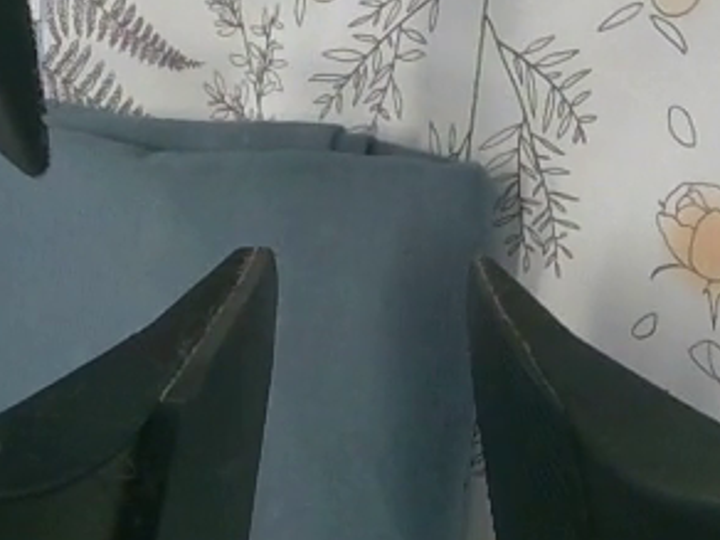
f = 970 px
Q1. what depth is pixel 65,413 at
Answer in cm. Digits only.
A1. 8.8

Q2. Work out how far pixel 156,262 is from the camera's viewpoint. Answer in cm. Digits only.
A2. 20.3

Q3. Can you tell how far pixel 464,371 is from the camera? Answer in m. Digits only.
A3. 0.193

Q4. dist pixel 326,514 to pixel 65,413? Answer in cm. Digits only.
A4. 11.6

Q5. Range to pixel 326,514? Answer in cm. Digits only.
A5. 19.7

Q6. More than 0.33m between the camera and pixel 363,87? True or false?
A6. False.

